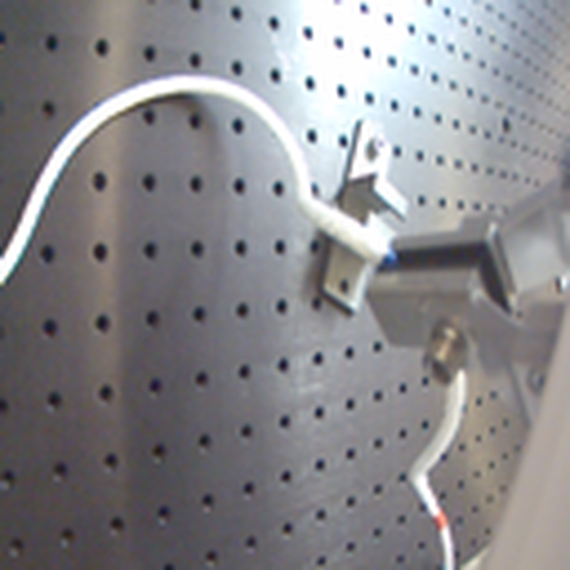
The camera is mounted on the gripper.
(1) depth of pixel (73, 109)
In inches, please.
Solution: By my estimate, pixel (73, 109) is 7 inches from the camera.
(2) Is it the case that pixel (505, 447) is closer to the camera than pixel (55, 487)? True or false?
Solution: False.
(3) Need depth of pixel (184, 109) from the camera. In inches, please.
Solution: From the viewpoint of this photo, pixel (184, 109) is 9 inches away.
